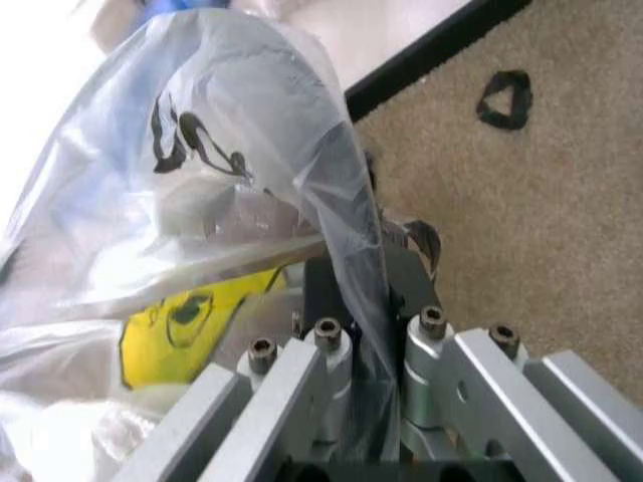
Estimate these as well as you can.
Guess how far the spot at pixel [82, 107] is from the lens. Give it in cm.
14.6 cm.
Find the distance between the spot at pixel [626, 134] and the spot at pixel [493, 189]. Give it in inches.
5.1 in.
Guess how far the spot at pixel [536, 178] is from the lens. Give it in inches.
15.0 in.
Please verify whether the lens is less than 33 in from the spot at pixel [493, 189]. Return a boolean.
True
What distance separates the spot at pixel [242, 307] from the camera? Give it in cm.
12.9 cm.
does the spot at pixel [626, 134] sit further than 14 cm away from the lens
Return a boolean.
True
